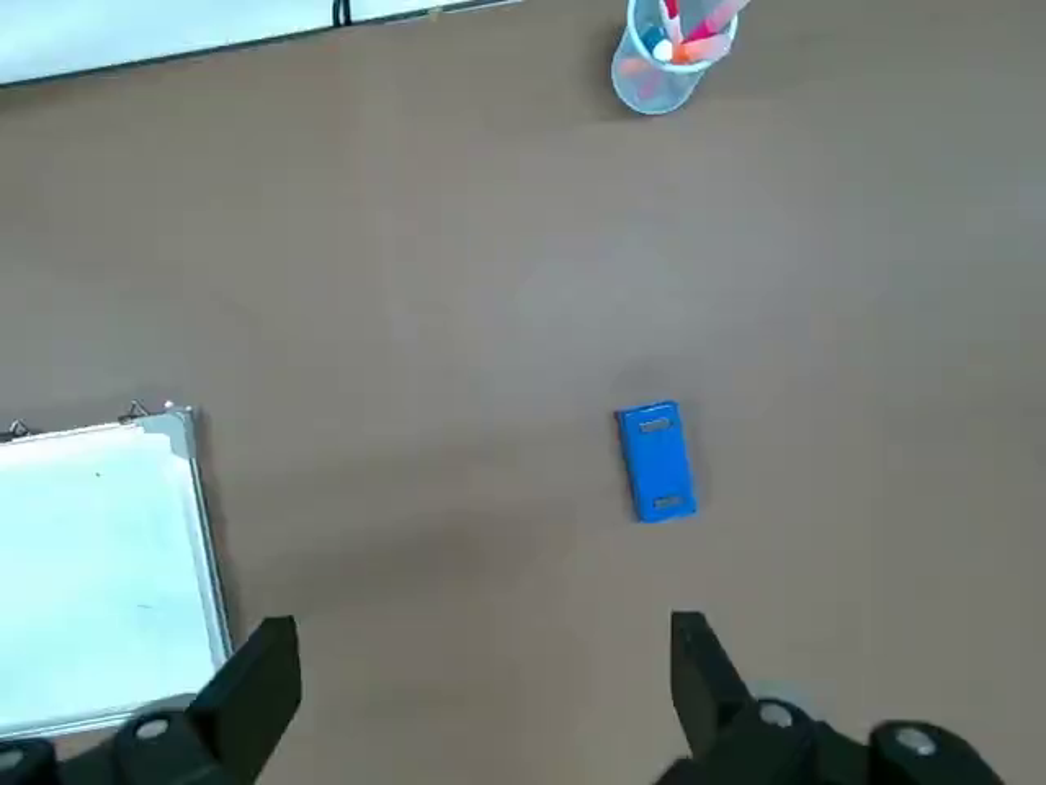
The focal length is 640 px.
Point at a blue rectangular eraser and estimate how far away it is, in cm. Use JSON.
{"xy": [651, 429], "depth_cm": 58.7}
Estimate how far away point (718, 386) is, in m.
0.615
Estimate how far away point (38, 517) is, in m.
0.609
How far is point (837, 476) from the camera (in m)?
0.621
